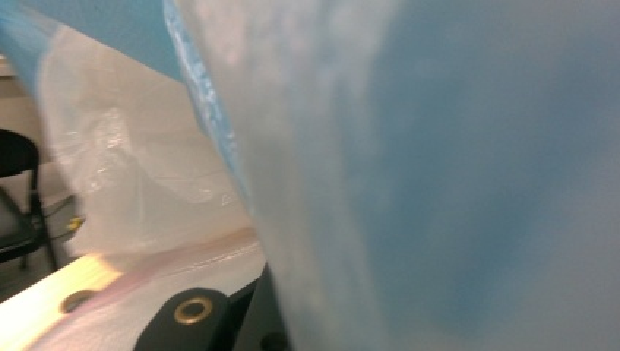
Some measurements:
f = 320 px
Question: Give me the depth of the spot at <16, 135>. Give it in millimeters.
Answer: The spot at <16, 135> sits about 753 mm away.

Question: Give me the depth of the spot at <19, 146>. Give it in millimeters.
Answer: The spot at <19, 146> sits about 779 mm away.

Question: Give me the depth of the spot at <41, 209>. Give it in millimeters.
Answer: The spot at <41, 209> sits about 945 mm away.

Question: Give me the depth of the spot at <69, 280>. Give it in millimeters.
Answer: The spot at <69, 280> sits about 522 mm away.

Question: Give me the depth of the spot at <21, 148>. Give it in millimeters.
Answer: The spot at <21, 148> sits about 787 mm away.

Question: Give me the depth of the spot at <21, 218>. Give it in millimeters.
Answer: The spot at <21, 218> sits about 941 mm away.

